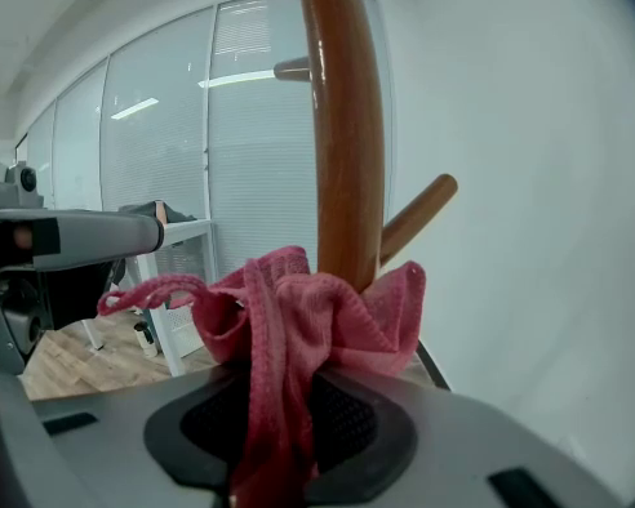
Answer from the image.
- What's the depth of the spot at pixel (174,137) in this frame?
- 86.6cm.
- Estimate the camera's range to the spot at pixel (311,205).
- 101.4cm.
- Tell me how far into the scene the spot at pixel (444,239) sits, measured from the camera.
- 92.3cm.
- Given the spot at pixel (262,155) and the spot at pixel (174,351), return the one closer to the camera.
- The spot at pixel (174,351).
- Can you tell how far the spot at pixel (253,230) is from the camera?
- 103.7cm.
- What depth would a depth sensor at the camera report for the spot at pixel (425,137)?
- 93.2cm.
